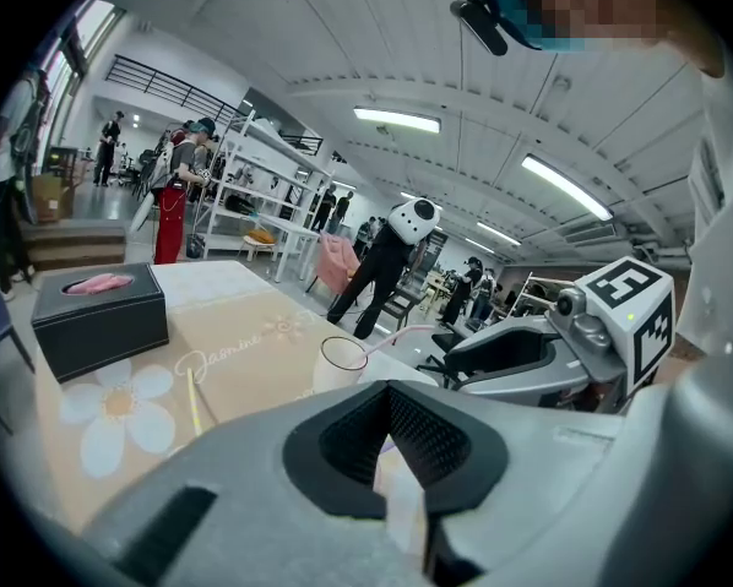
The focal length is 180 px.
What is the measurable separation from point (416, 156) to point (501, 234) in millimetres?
2712

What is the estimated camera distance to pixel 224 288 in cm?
44.6

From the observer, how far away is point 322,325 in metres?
0.51

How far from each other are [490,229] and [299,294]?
443.2 cm

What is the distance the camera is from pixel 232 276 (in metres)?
0.52

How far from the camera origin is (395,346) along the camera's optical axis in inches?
88.91

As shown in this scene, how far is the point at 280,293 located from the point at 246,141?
7.28m

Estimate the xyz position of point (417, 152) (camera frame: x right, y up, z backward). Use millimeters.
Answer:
(912, 2662, -2895)

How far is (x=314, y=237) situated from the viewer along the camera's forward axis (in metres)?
2.60

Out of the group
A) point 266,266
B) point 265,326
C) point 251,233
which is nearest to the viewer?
point 265,326

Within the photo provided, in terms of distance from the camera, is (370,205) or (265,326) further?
(370,205)

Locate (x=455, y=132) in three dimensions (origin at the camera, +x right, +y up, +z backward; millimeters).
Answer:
(1186, 2241, -1901)

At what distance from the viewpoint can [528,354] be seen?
0.14 m

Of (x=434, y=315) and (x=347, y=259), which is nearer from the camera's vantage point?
(x=347, y=259)

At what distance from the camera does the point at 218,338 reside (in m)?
0.30

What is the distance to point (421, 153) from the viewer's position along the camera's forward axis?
288.5 cm

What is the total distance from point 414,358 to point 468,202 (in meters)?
3.90

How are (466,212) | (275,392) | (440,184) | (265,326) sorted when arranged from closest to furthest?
(275,392)
(265,326)
(440,184)
(466,212)

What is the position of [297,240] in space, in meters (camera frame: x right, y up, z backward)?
(-1.513, 1.140, -3.854)

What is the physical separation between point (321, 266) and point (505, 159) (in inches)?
117.27

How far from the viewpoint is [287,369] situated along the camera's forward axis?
320 millimetres

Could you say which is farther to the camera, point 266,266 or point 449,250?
point 449,250

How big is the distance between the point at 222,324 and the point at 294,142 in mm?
9083
